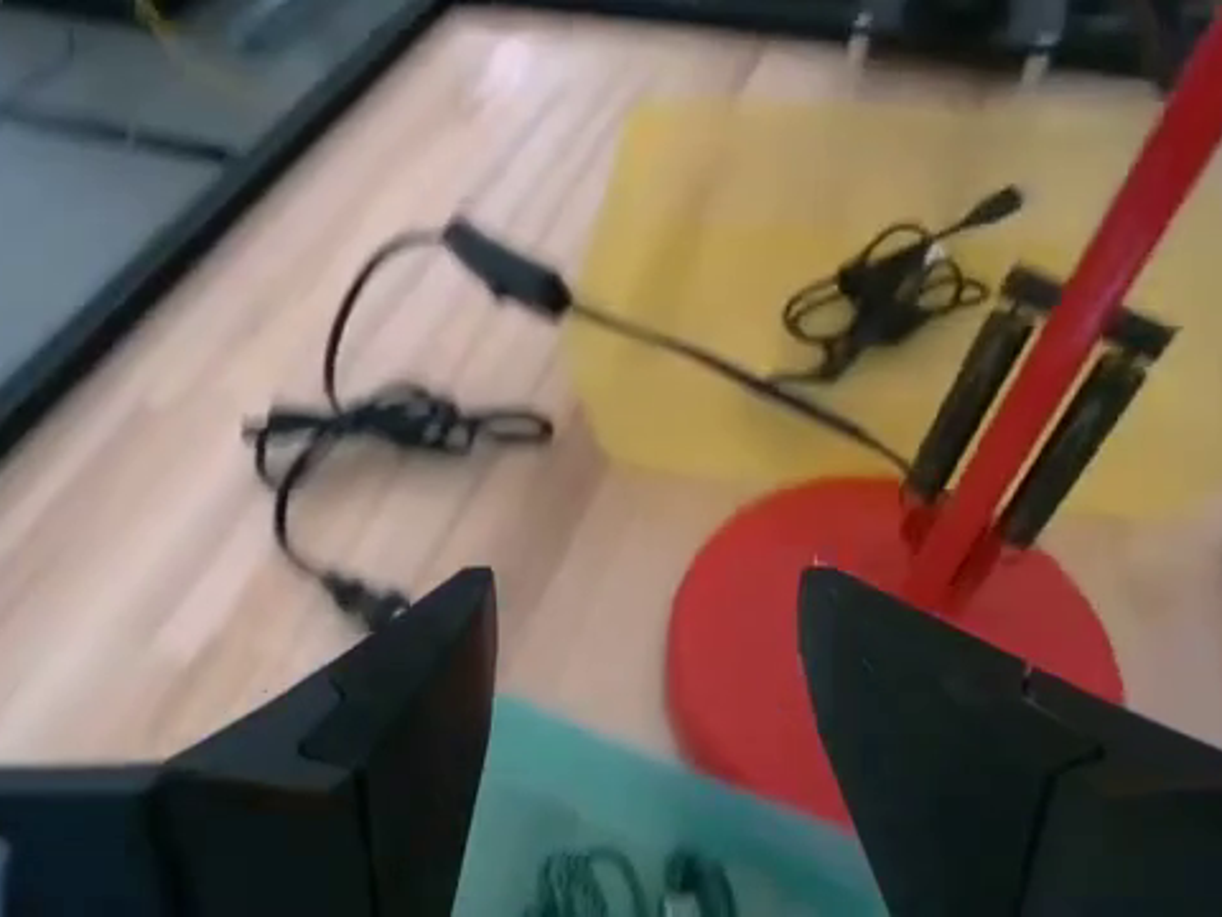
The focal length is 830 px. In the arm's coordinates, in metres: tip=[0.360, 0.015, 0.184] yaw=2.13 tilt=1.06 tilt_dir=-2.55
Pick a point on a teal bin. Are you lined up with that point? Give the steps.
Teal bin: pixel (576, 793)
Where the gripper would land if lowered straight down: below the image
Gap right in the image ~ -0.024 m
Gap up in the image ~ 0.037 m
Image right, in the arm's axes = (cos(yaw), sin(yaw)) = (cos(2.13), sin(2.13)) = (-0.531, 0.848)
Image up, in the arm's axes = (-sin(yaw), cos(yaw)) = (-0.848, -0.531)
Move = gap right * image right + gap up * image up = -0.024 * (-0.531, 0.848) + 0.037 * (-0.848, -0.531) = (-0.019, -0.040) m
Goal = tip + move = (0.360, 0.015) + (-0.019, -0.040) = (0.341, -0.025) m
Distance to move = sqrt((-0.019)**2 + (-0.040)**2) = 0.044 m
Lined up (within 0.02 m)? 0.044 >= 0.02, so no
